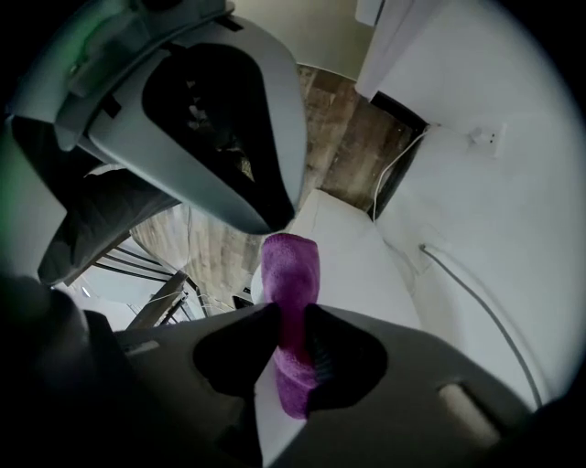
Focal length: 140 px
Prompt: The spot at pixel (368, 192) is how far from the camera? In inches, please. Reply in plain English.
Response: The depth of the spot at pixel (368, 192) is 21.9 inches.

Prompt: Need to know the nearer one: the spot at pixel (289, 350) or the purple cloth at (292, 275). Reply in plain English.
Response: Comparing the spot at pixel (289, 350) with the purple cloth at (292, 275), the nearer to the camera is the spot at pixel (289, 350).

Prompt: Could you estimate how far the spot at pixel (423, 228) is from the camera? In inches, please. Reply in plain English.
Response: Measured from the camera, the spot at pixel (423, 228) is 10.2 inches away.

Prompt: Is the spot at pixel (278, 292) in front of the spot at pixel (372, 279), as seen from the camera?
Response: yes

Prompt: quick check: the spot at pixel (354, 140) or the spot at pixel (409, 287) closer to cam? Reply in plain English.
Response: Checking the spot at pixel (354, 140) against the spot at pixel (409, 287), the one with less depth is the spot at pixel (409, 287).

